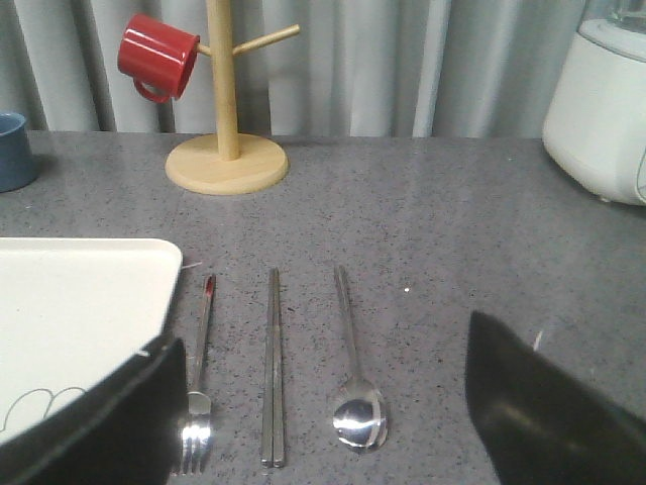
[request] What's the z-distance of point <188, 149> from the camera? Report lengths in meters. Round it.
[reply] 0.63
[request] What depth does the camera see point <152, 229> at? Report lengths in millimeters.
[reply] 502
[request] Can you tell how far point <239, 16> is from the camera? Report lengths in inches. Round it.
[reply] 25
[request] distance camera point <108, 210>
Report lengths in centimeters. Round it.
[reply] 53
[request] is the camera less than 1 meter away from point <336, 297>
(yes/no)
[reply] yes
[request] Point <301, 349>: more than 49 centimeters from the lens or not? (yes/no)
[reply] no
